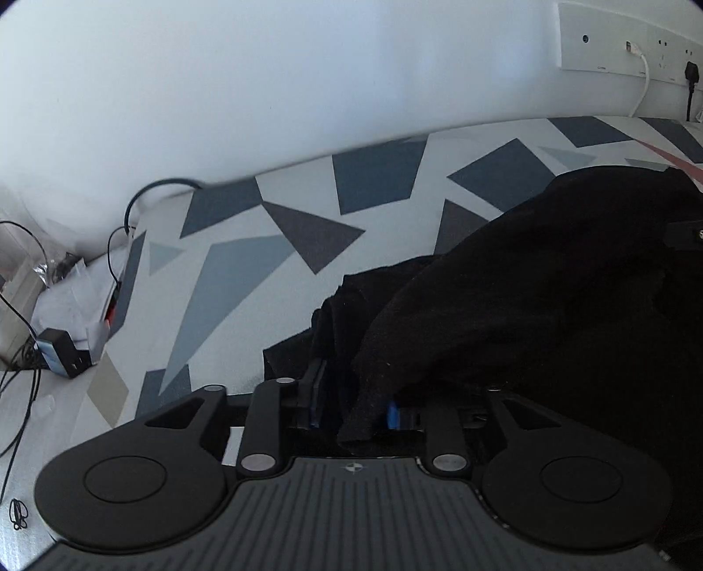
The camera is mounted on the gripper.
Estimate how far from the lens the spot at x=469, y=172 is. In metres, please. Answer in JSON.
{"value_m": 0.273}
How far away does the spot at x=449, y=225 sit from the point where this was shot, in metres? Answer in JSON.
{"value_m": 0.238}
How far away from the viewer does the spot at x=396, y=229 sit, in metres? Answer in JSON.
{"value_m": 0.250}
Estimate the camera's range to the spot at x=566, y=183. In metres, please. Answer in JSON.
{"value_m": 0.174}
